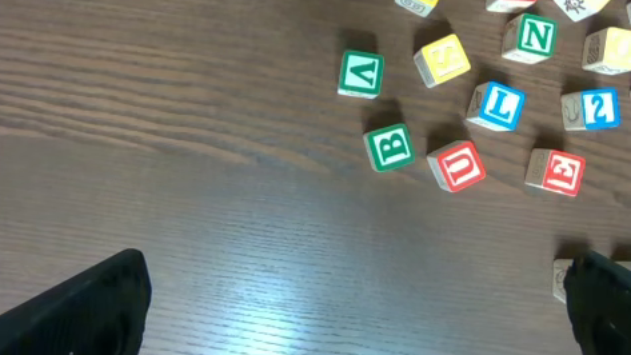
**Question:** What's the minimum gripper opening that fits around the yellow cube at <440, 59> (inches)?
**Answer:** around 1.5 inches

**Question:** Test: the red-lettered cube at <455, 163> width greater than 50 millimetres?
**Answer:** no

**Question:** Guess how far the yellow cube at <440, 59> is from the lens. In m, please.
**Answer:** around 0.328 metres

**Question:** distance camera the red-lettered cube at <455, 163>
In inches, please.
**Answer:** around 12.8 inches

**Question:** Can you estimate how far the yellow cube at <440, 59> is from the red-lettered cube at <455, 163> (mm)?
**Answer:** around 79 millimetres

